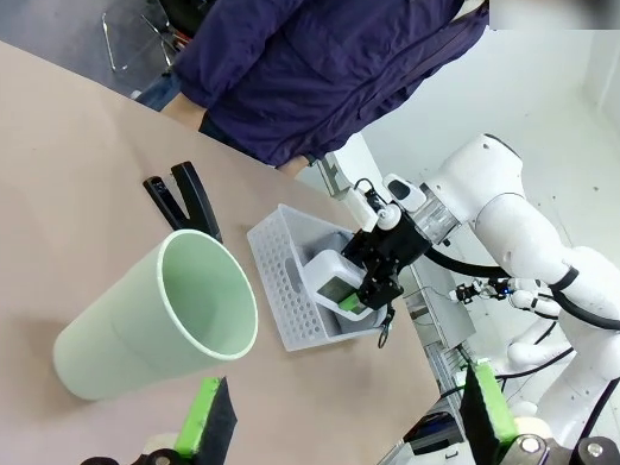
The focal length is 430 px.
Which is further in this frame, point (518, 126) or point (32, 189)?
point (518, 126)

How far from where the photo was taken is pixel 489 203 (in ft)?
1.882

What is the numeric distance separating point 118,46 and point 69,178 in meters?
1.995

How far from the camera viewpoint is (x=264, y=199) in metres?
0.766

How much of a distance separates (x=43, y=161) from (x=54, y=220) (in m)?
0.068

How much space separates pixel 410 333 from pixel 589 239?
229.2 centimetres

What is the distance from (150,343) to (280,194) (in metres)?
0.620

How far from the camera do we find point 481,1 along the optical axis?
0.666 metres

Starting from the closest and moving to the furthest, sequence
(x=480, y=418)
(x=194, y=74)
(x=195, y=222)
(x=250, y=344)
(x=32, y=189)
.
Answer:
(x=480, y=418), (x=250, y=344), (x=32, y=189), (x=195, y=222), (x=194, y=74)

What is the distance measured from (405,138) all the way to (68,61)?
2.206 m

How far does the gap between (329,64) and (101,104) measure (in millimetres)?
370

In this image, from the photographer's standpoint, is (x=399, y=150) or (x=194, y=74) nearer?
(x=194, y=74)

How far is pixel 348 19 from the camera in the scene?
634mm

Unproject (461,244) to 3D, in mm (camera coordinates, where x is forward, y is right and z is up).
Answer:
(3152, 1157, -85)

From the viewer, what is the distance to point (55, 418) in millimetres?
275

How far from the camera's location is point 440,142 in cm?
303.9

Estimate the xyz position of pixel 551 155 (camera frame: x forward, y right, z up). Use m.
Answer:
(2.853, 1.812, 0.597)

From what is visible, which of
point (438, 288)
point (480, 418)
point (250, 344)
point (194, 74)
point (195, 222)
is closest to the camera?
point (480, 418)

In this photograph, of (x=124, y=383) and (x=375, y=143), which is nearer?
(x=124, y=383)

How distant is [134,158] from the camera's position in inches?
19.96

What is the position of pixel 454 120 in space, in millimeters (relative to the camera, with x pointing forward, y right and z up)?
(2859, 1015, 795)

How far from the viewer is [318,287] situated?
628 millimetres

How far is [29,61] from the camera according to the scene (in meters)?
0.404
